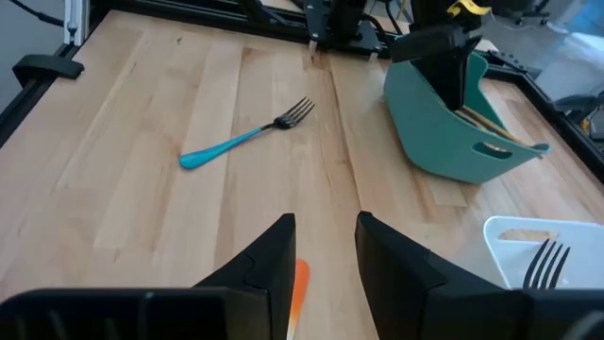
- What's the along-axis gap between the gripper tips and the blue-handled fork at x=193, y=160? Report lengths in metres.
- Approximately 0.192 m.
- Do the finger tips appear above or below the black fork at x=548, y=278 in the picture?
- The finger tips appear above the black fork at x=548, y=278 in the picture.
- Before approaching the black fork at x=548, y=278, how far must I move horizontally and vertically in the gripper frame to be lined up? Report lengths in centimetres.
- Shift 20.7 cm to the right and 12.5 cm down.
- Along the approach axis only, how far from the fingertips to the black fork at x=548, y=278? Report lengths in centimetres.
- 12.0 cm in the pointing direction.
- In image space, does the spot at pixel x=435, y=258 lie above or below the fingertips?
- The spot at pixel x=435, y=258 appears below the fingertips in the picture.
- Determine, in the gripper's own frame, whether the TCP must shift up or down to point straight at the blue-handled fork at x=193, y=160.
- Shift down.
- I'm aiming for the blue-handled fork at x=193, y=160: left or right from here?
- I'm going with left.
